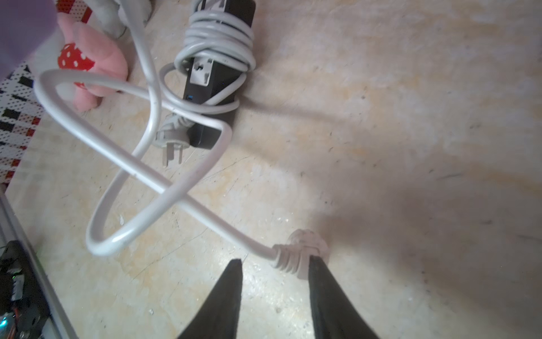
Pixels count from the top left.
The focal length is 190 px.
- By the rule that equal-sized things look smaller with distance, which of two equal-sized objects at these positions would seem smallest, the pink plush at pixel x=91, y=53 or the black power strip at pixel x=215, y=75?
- The pink plush
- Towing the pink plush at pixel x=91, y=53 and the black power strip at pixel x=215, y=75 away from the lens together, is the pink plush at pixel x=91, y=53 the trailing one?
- No
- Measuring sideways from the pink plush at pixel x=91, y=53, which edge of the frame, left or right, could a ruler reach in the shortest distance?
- Left
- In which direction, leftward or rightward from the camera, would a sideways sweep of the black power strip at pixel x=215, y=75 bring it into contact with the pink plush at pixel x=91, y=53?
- Leftward
